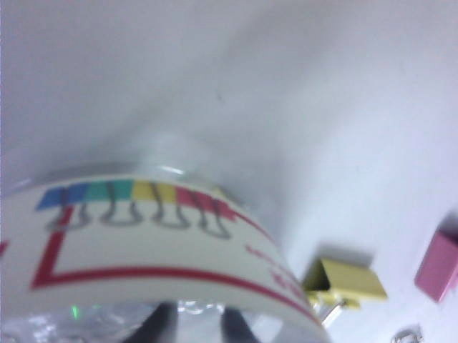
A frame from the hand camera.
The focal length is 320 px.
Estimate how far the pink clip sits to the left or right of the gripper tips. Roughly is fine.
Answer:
88 millimeters right
